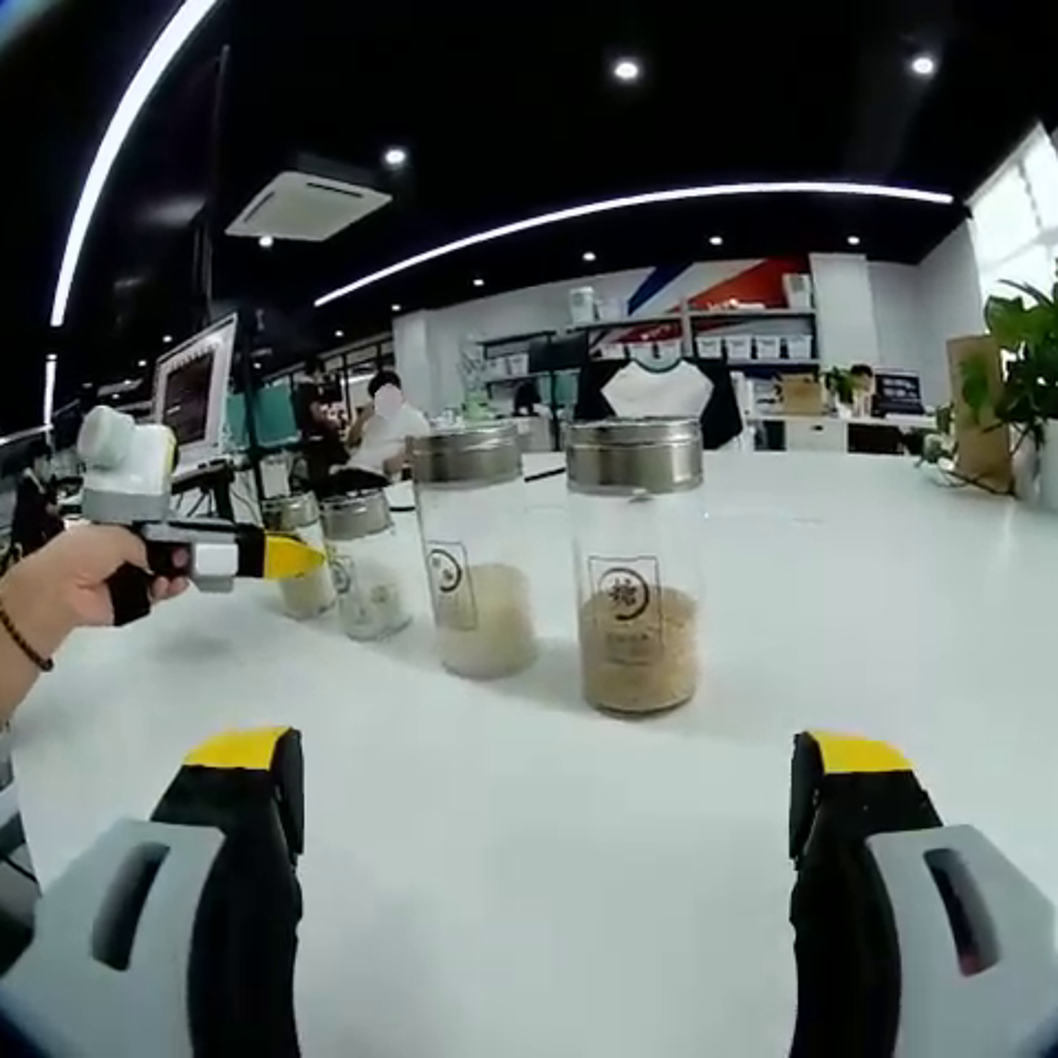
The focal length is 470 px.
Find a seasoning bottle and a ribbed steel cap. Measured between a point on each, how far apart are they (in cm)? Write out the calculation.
Seasoning bottle: pixel (362, 549), depth ≈ 25.6 cm
Ribbed steel cap: pixel (611, 452), depth ≈ 15.8 cm
Gap across the image ≈ 13.5 cm
Depth gap = 25.6 - 15.8 = 9.8 cm
Total distance = √(gap across the image² + depth gap²) = √(13.5² + 9.8²) = 16.7 cm
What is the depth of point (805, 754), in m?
0.087
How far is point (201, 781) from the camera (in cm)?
6.5
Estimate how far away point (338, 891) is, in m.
0.100
